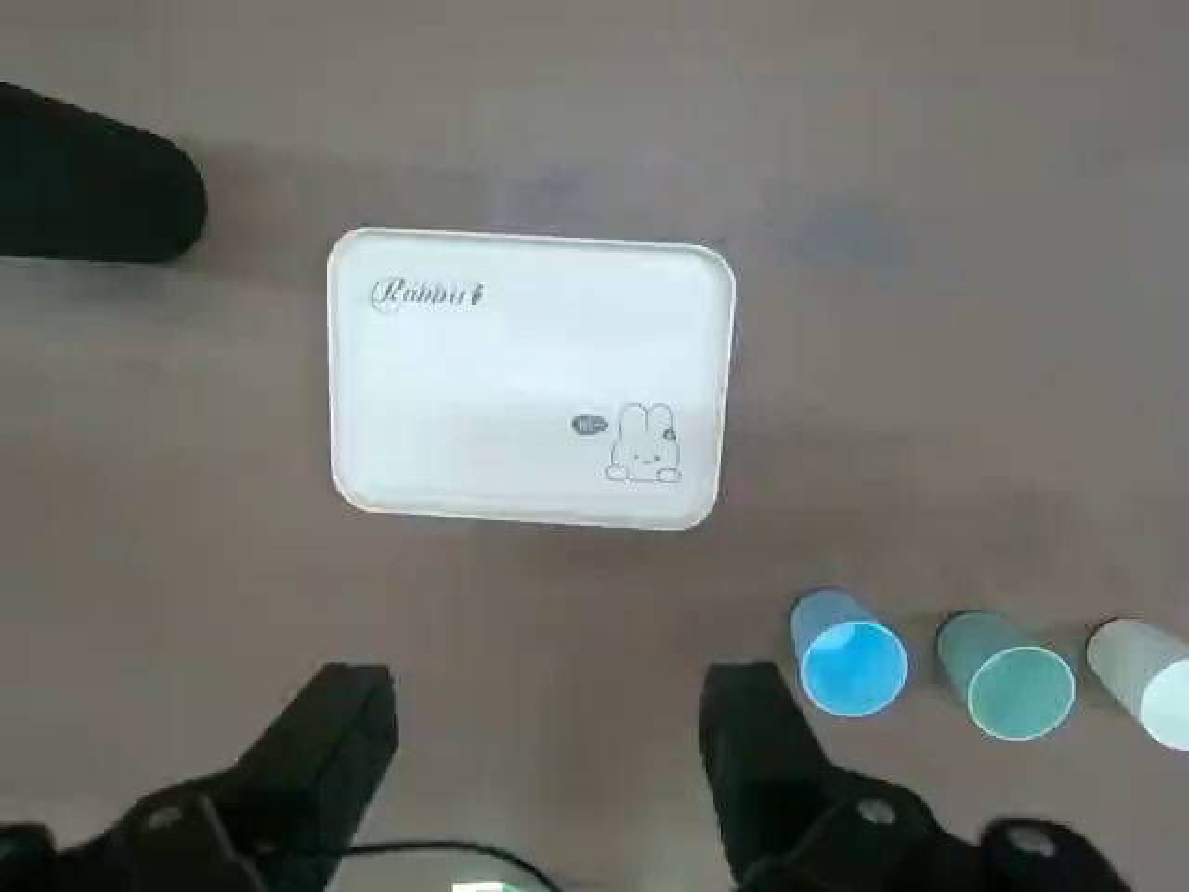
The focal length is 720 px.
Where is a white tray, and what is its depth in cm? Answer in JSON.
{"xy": [534, 380], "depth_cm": 56.2}
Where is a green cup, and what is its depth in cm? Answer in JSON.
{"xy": [1006, 679], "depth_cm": 55.6}
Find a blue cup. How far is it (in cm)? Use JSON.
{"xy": [851, 655], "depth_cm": 57.7}
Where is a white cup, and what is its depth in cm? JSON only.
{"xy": [1141, 679], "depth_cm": 52.2}
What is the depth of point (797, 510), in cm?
57.9
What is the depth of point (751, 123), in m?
0.517
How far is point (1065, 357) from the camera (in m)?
0.546
